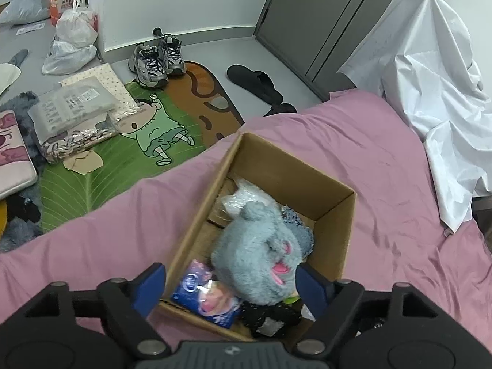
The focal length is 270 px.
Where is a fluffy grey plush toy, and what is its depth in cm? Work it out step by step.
Location: (257, 253)
Edges: (234, 291), (286, 226)
Apparent span = sqrt((286 - 234)^2 + (291 - 226)^2) = 83 px
Physical span: about 7.7 cm
Distance = focal length * physical span / apparent span = 270 * 7.7 / 83 = 25.0 cm
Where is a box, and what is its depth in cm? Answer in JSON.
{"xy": [324, 203], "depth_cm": 32.2}
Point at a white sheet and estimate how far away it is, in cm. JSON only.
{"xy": [414, 60], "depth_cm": 50.3}
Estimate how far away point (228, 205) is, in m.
0.296
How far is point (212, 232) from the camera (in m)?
0.321
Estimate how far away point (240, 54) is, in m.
1.268
